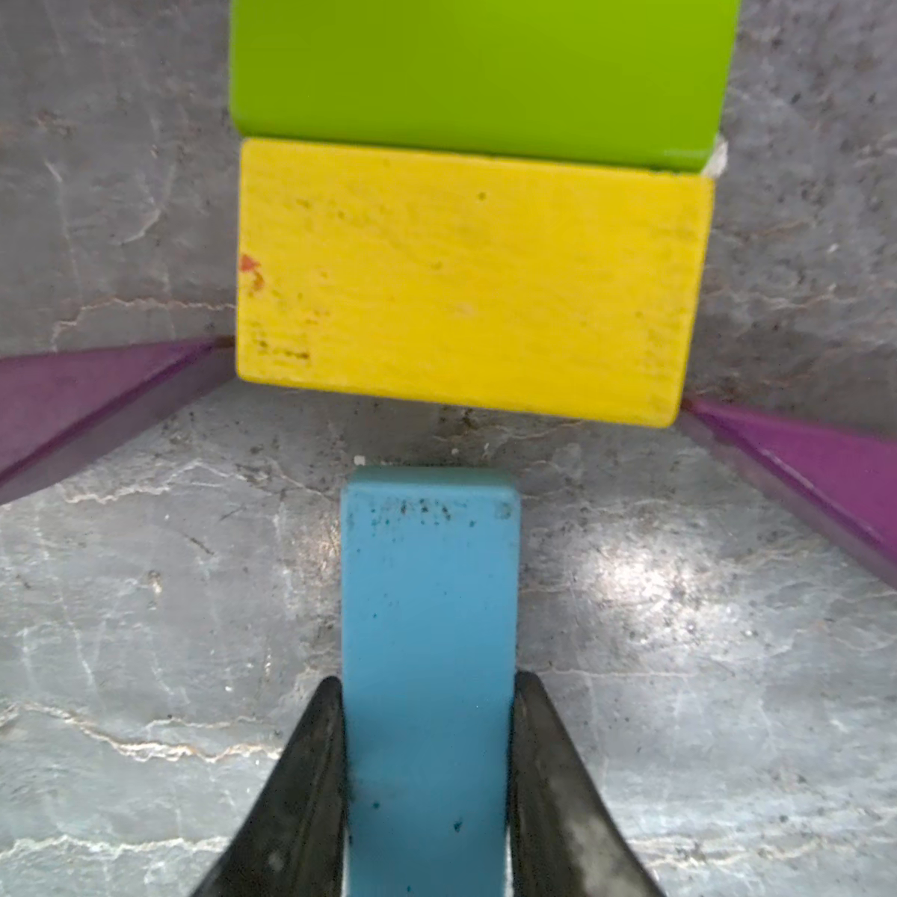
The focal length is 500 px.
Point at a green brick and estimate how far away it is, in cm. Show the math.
Pixel: (481, 75)
Edge pixels: (229, 86), (725, 86)
Size in the image = 725 − 229 = 496 px
True size ≈ 6.0 cm
Distance = focal length × true size ÷ size in the image = 500 × 6.0 ÷ 496 = 6.0 cm
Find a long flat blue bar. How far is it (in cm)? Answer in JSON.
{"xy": [428, 590], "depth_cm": 8.0}
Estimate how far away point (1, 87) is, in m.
0.09
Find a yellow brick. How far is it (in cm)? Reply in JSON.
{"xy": [472, 279], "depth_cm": 6.4}
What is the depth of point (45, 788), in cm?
11.7
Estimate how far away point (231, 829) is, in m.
0.12
